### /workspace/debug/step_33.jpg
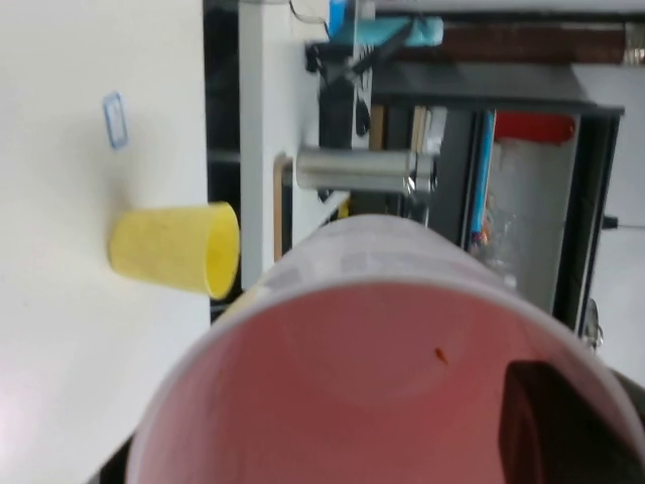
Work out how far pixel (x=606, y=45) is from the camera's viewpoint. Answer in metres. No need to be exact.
2.2 metres
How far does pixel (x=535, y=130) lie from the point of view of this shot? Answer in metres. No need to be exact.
2.2 metres
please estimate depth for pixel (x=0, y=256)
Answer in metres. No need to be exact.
0.4 metres
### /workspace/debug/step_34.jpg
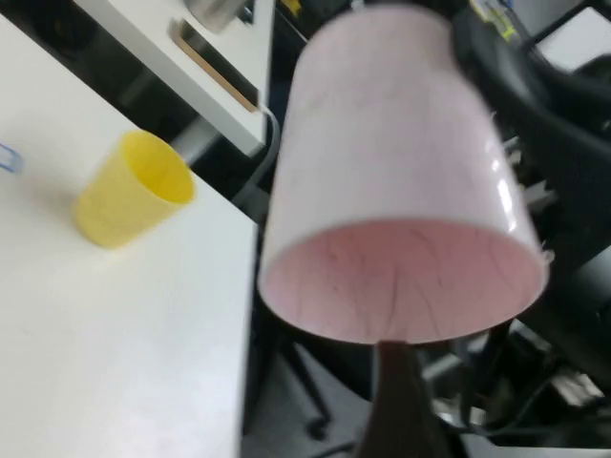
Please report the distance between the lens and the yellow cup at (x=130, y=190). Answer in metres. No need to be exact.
0.5 metres
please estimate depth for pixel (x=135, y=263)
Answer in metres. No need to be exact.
0.5 metres
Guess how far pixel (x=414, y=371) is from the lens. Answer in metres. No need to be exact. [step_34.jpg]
0.1 metres
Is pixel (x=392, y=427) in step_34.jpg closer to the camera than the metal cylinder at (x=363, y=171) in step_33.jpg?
Yes
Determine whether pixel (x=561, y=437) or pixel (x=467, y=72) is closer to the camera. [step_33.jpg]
Pixel (x=561, y=437)
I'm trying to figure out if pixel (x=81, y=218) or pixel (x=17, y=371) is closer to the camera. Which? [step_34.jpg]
Pixel (x=17, y=371)
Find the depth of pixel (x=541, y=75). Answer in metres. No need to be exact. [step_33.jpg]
2.3 metres
